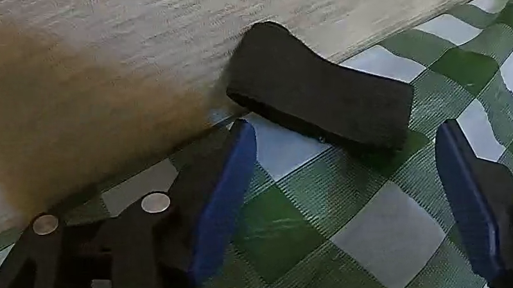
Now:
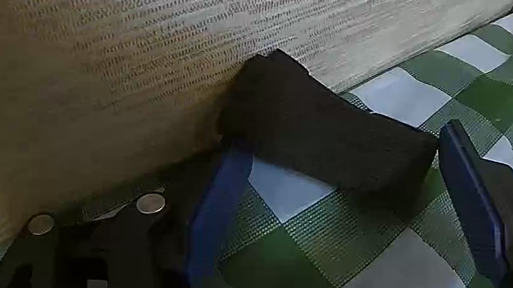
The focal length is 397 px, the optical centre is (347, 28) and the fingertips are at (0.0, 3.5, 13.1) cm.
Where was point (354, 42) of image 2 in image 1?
[332, 20]
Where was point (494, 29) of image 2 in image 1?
[469, 8]
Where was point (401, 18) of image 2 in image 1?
out of view
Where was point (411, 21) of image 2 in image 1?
[384, 0]
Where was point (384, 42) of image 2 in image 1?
[362, 20]
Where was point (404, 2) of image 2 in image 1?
out of view
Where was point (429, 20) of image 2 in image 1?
out of view
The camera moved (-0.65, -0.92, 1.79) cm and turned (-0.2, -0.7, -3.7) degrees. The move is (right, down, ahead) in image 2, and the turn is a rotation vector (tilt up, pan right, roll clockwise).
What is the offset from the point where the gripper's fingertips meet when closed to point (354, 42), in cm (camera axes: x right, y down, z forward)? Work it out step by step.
Match in image 1: (332, 20)
Lens distortion: small
Corrected for the turn = (332, 20) rotated by (0.2, 0.7, 3.7) degrees = (337, 18)
Parallax in y = 18 - 42 = -24 px
Pixels from centre = 18 - 28 = -10 px
Depth = (focal length × move down - pixels from centre × move ahead) / parallax = (397 × (-0.92) - (-10) × 1.79) / (-24) = (-365.24 - (-17.9)) / (-24) = -347.34 / (-24) = 14.5 cm
Right of the camera = (x - centre x) × depth / focal length = (354 - 347) × 14.5 / 397 = 0.3 cm
Down from the camera = (y - centre y) × depth / focal length = (42 - 28) × 14.5 / 397 = 0.5 cm
From the fingertips = (right, down, depth) - fingertips = (0.3, 0.5, 14.5) - (0.0, 3.5, 13.1) = (0.3, -3.0, 1.4) cm
Between the fingers? no
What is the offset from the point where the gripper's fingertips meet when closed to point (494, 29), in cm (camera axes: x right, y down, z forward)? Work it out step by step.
Match in image 1: (469, 8)
Lens distortion: too large to triangulate
Depth ≈ 21.4 cm
Right of the camera ≈ 8.4 cm
Down from the camera ≈ 0.1 cm
From the fingertips = (right, down, depth) - fingertips = (8.4, 0.1, 21.4) - (0.0, 3.5, 13.1) = (8.4, -3.4, 8.3) cm
Between the fingers? no
